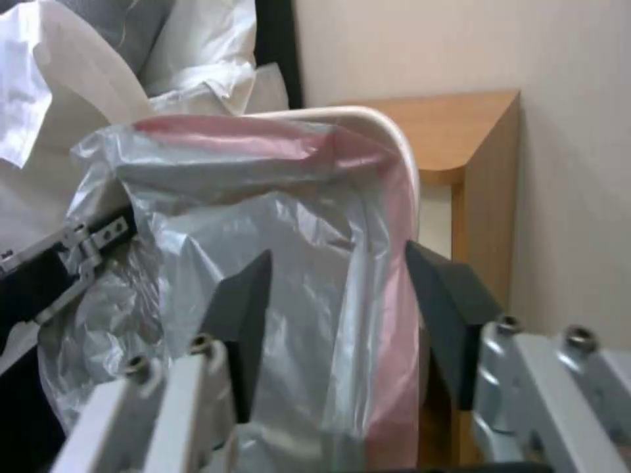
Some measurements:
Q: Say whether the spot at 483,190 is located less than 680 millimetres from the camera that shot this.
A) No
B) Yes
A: B) Yes
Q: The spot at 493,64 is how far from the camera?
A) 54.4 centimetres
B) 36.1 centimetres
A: A) 54.4 centimetres
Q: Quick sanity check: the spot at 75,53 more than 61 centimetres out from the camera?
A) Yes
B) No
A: B) No
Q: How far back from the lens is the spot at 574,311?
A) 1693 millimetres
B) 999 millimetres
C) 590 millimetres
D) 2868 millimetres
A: C) 590 millimetres
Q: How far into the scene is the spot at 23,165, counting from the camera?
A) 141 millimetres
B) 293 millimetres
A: B) 293 millimetres
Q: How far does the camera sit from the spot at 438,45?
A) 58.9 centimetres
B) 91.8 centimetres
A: A) 58.9 centimetres
